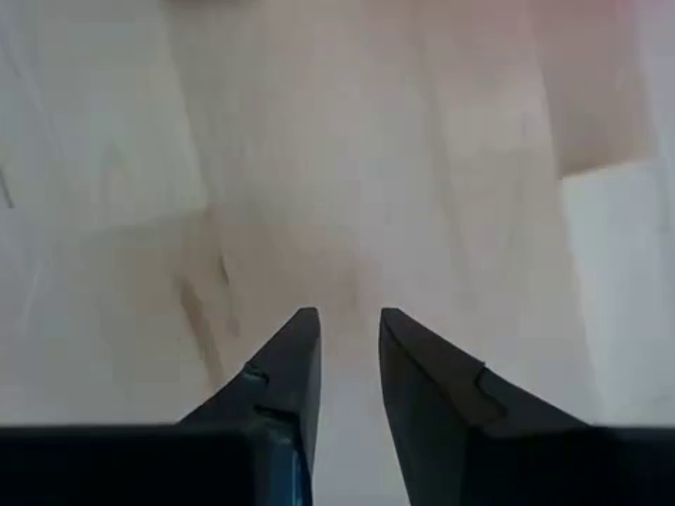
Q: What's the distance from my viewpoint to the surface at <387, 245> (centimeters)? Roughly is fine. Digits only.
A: 18
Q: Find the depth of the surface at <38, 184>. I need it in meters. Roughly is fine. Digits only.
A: 0.16
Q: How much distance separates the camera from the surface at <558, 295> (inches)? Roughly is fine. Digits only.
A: 7
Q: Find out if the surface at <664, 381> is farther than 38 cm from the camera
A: no
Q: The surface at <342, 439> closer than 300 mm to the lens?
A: yes
